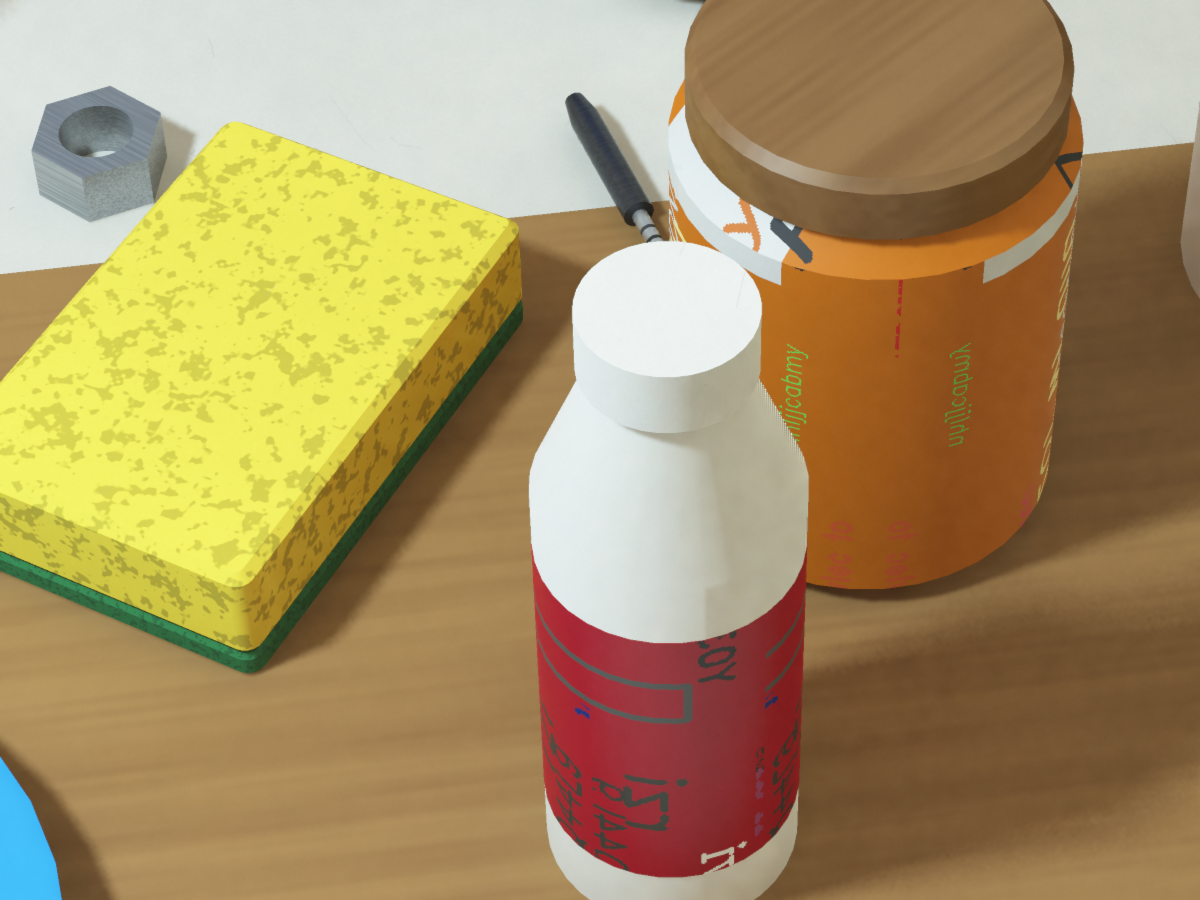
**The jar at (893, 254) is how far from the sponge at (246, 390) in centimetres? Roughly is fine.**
The 3D distance between the sponge at (246, 390) and the jar at (893, 254) comes to 14 centimeters.

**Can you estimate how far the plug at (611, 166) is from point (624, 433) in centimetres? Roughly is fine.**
distance from point (624, 433) to the plug at (611, 166) is roughly 21 centimeters

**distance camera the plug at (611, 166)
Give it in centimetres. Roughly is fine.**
The distance from the camera to the plug at (611, 166) comes out to 78 centimeters.

